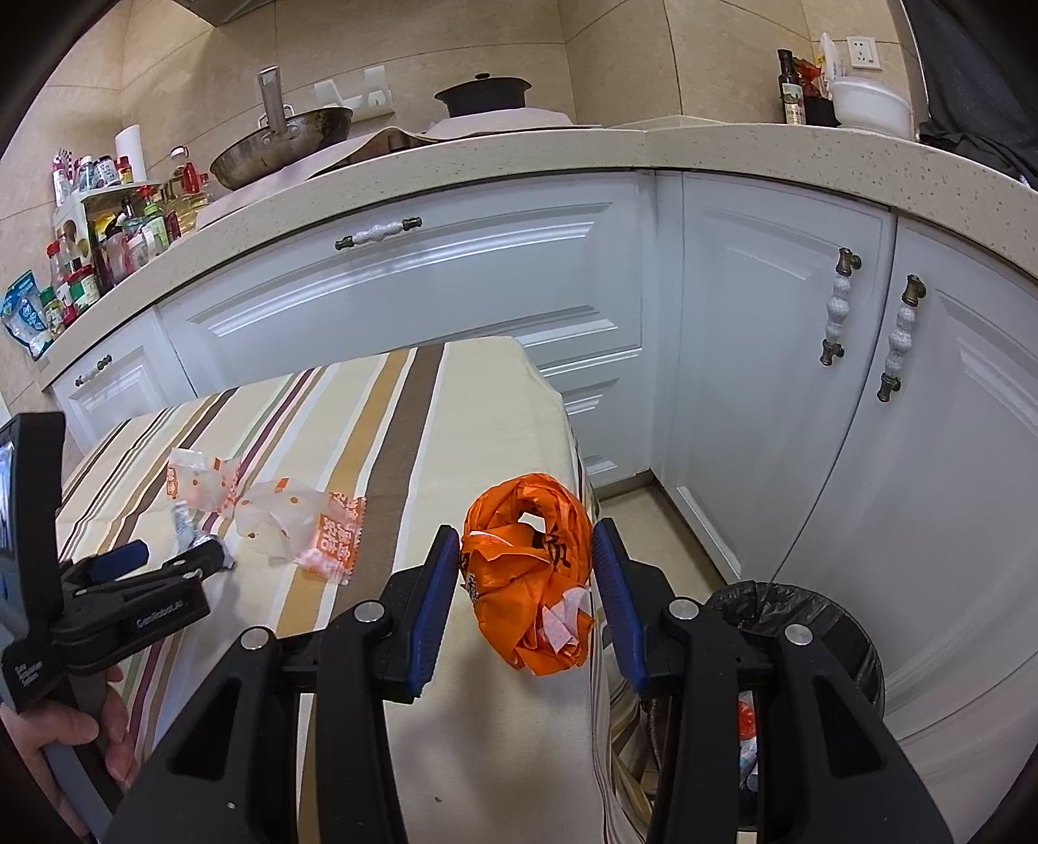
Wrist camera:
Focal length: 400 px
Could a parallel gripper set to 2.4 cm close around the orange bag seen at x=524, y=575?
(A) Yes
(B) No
(B) No
